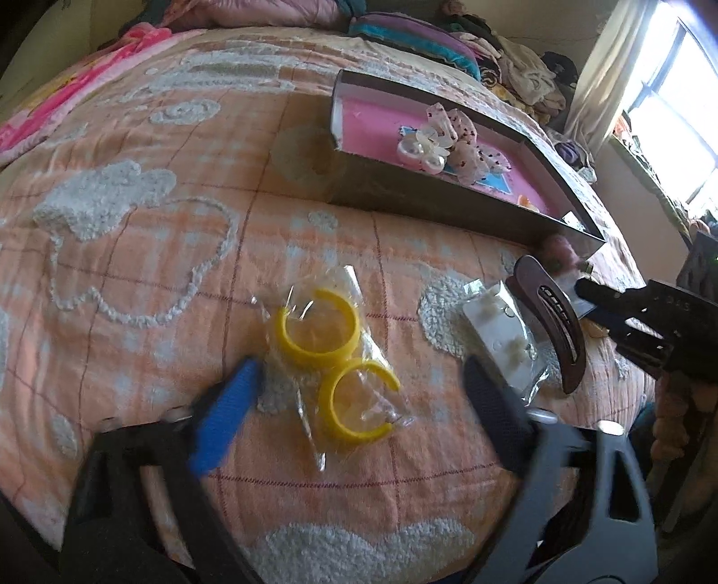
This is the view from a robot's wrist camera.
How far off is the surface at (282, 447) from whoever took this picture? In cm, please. 9.7cm
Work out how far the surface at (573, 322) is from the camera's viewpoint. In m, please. 0.154m
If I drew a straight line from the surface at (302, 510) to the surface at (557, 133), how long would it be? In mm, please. 1945mm
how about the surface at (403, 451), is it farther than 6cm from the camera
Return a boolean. true
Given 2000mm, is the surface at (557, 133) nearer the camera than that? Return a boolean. true
